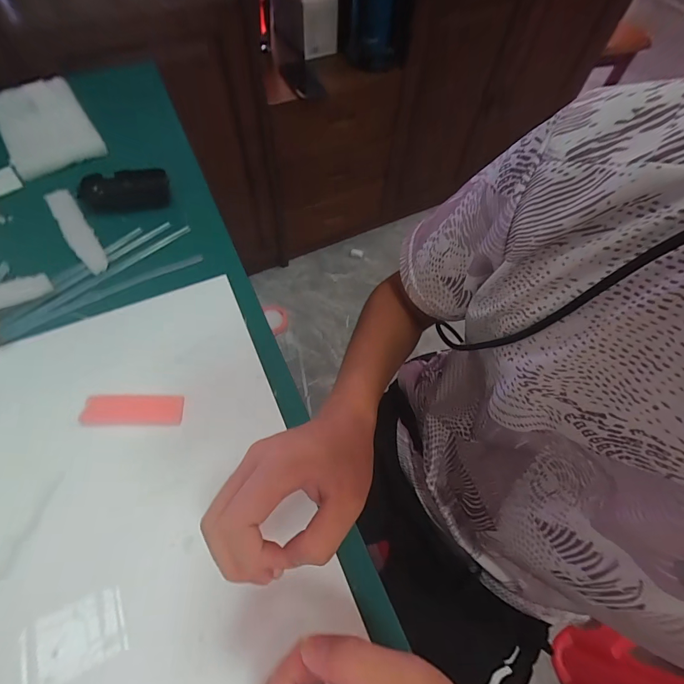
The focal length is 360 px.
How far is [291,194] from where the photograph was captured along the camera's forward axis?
1190 millimetres

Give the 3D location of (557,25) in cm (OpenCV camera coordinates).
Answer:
(64.1, -94.0, 107.6)

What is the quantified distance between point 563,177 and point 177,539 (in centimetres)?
38.2

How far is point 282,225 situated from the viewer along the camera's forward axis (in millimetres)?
1287

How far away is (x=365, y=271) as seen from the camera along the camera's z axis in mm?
1407

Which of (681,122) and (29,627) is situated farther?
(29,627)

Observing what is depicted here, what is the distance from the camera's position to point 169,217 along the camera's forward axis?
47.3cm

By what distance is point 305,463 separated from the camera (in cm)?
21.0

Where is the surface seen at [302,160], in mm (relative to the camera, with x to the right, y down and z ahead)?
(-120, -551, 1096)

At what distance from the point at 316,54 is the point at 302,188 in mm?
350

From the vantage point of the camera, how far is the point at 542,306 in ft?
0.745

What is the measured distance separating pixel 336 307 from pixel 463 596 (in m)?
1.024

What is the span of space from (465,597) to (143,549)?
1.121 feet

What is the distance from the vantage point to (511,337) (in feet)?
0.844

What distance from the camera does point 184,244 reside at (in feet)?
1.520

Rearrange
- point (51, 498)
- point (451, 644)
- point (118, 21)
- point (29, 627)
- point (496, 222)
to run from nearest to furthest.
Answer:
point (496, 222) → point (29, 627) → point (51, 498) → point (451, 644) → point (118, 21)

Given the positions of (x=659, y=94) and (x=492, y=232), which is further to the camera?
(x=492, y=232)

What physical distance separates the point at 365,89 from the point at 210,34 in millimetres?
443

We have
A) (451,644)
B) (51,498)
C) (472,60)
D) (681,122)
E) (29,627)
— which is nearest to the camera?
(681,122)

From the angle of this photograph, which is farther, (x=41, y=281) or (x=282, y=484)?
(x=41, y=281)

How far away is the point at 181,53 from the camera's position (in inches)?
30.10

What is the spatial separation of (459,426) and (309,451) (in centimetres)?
20.8

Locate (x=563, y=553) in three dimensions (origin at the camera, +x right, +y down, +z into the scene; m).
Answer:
(0.165, 0.157, 0.269)
